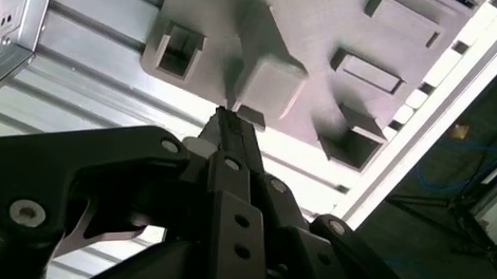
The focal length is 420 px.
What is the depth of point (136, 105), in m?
0.375
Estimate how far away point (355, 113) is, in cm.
35.8
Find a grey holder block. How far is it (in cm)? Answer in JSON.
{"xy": [423, 32], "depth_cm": 31.5}
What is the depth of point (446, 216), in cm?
137.1
